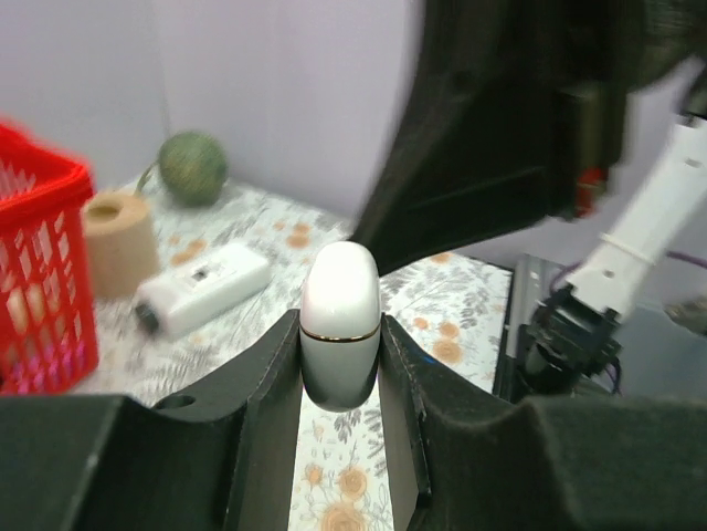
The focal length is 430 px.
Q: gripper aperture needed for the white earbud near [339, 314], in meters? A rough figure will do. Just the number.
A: 0.02
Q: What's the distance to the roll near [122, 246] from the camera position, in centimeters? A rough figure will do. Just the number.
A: 53
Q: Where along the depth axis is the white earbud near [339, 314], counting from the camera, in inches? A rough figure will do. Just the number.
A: 4
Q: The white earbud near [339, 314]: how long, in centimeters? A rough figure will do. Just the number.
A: 5
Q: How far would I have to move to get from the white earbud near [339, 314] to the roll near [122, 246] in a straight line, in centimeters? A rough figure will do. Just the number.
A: 50
